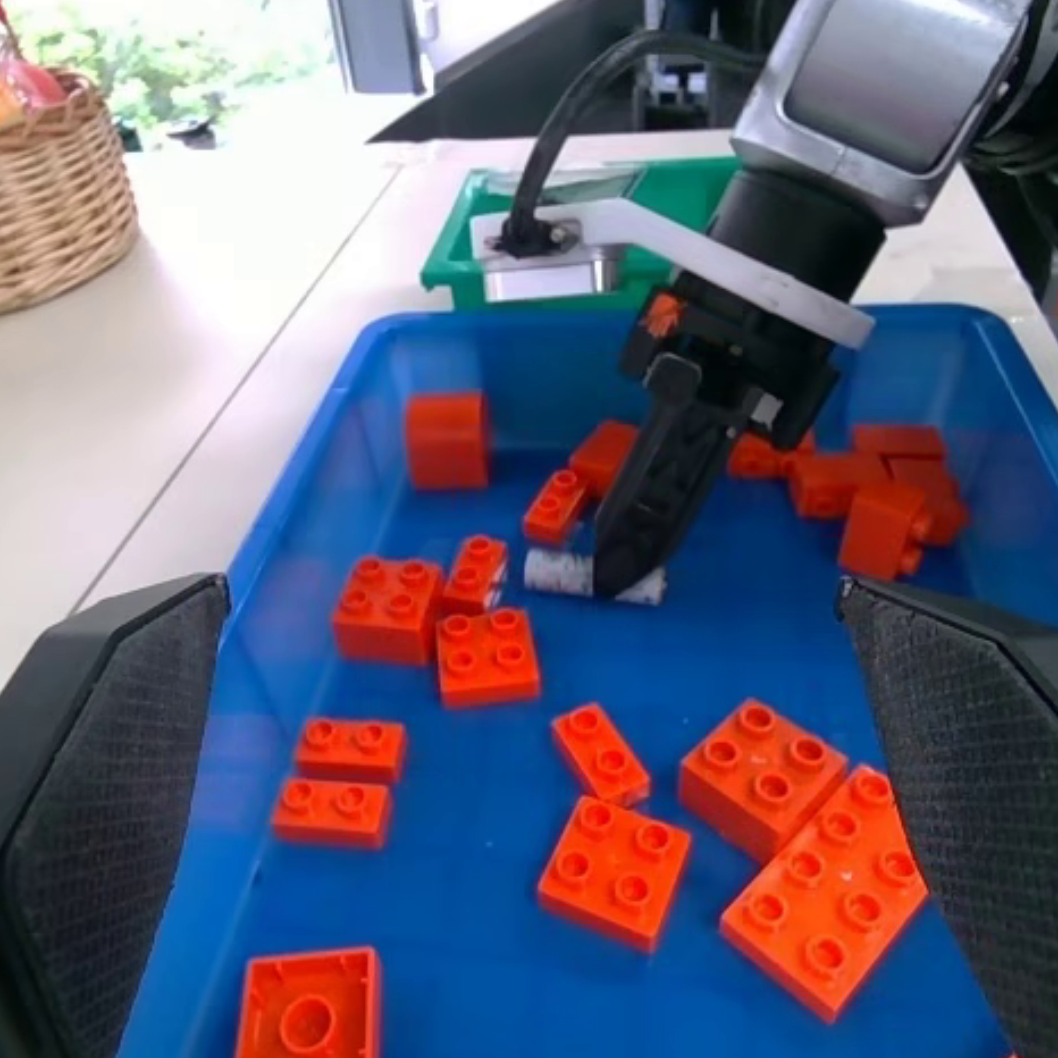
Operator: Can you estimate how wide the orange brick seen at (757, 777) actually is in centimeters? Leave out the unit.
Robot: 3.0
Operator: Where along the depth axis is the orange brick seen at (757, 777), counting from the camera in centimeters? Leave out the unit.
Robot: 21.9
